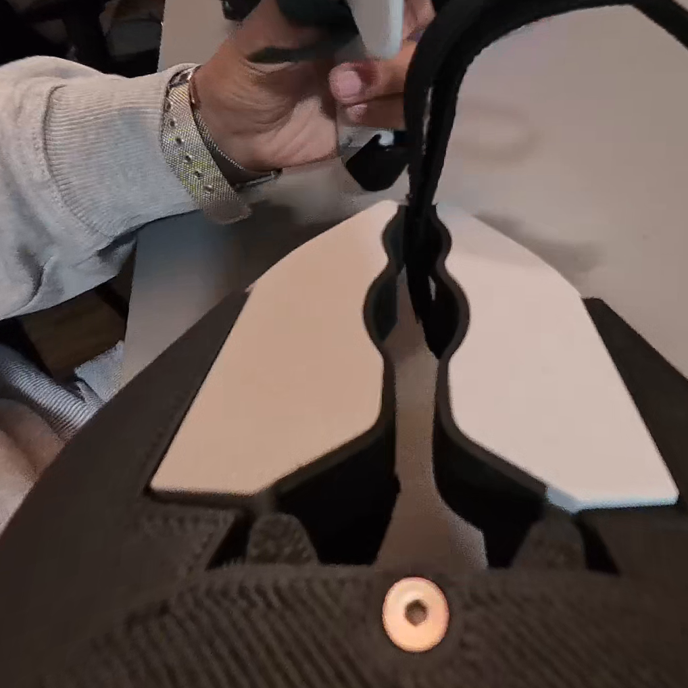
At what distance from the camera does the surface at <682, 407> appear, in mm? Approximately 74 millimetres.
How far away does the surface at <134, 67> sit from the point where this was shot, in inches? Its depth is about 38 inches.
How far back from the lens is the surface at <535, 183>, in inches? The camera is 10 inches from the surface at <535, 183>.
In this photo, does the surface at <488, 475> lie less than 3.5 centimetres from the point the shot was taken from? No.
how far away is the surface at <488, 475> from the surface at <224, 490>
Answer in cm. Straight line: 3 centimetres.
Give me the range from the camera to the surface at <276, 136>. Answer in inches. Its depth is about 10 inches.
